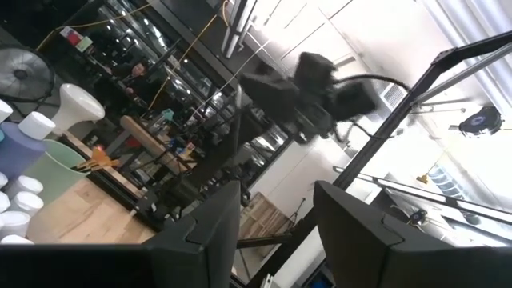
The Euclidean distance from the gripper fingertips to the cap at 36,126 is 0.326 m.
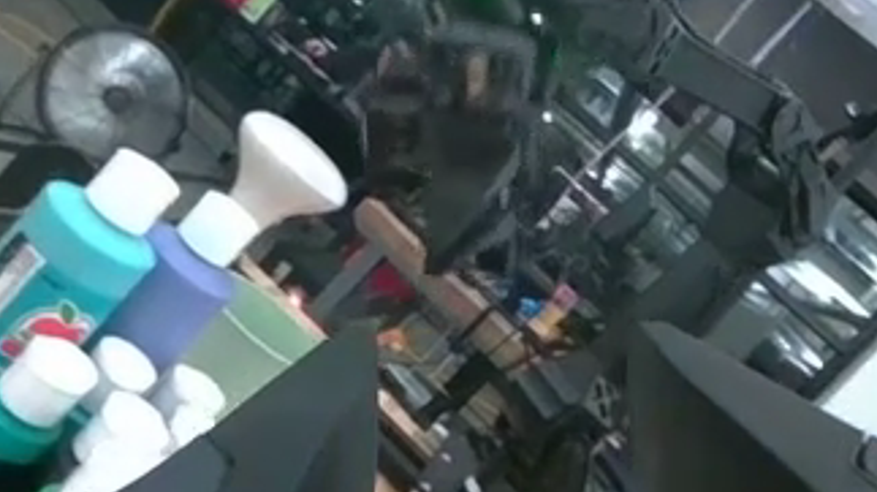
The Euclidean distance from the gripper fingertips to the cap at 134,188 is 0.255 m.
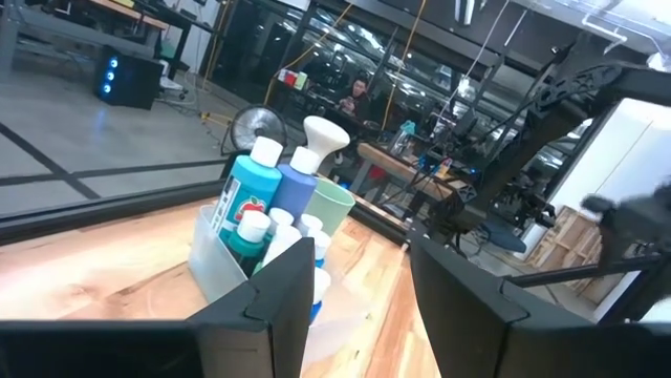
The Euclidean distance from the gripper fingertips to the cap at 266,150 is 0.247 m.
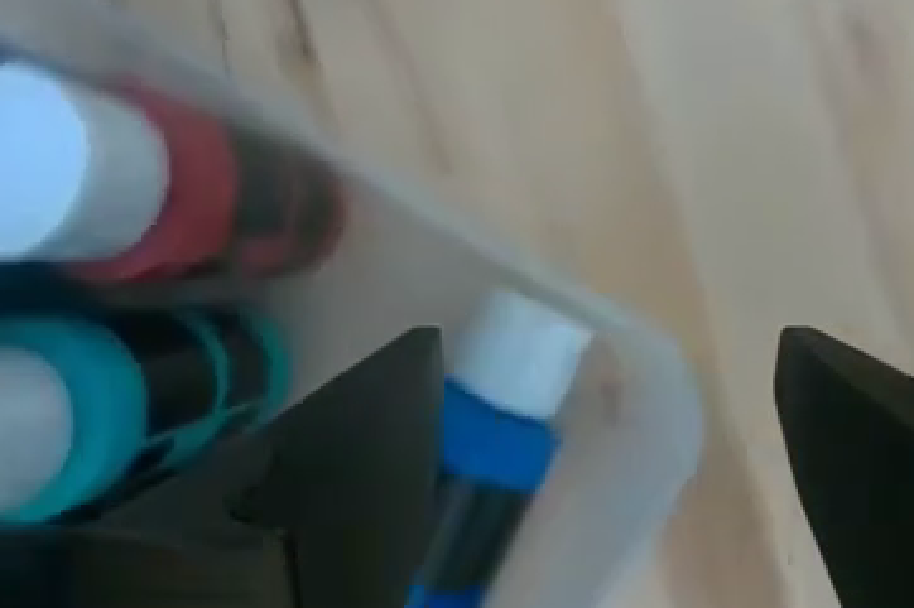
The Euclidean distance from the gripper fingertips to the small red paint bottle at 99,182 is 0.077 m.
